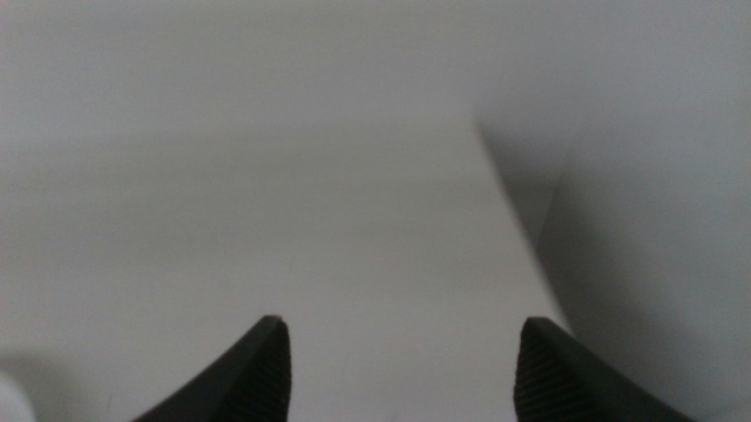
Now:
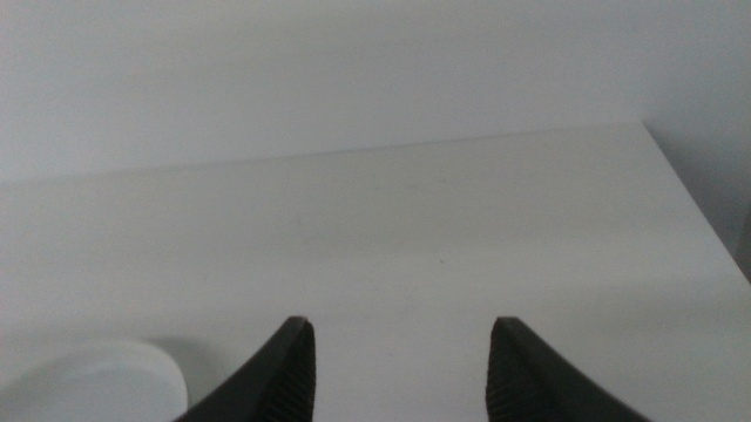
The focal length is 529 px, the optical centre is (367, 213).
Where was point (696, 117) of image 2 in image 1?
[517, 117]
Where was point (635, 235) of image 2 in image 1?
[461, 239]
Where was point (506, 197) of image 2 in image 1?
[355, 199]
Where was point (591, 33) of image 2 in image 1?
[433, 41]
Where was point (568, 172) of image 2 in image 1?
[409, 174]
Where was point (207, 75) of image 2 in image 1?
[30, 59]
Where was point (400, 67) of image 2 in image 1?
[252, 60]
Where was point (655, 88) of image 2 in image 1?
[485, 91]
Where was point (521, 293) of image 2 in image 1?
[366, 301]
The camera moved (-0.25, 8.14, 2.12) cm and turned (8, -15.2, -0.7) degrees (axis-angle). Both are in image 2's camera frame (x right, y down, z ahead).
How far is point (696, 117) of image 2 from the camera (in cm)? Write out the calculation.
Match in image 1: (517, 117)
Lens distortion: small
Without the rotation = (517, 117) rotated by (-8, 15.2, 0.7) degrees = (682, 188)
Shift in y = 188 - 117 = 71 px
Pixels from centre = 188 - 213 = -25 px
Depth = (focal length * move down - pixels from centre * move ahead) / shift = (529 * 8.14 - (-25) * 2.12) / 71 = (4306.06 - (-53)) / 71 = 4359.06 / 71 = 61.4 cm
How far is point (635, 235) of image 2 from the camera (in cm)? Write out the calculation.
Match in image 1: (461, 239)
Lens distortion: small
Without the rotation = (461, 239) rotated by (-8, 15.2, 0.7) degrees = (619, 322)
Shift in y = 322 - 235 = 87 px
Pixels from centre = 322 - 213 = 109 px
Depth = (focal length * move down - pixels from centre * move ahead) / shift = (529 * 8.14 - 109 * 2.12) / 87 = (4306.06 - 231.08) / 87 = 4074.98 / 87 = 46.8 cm
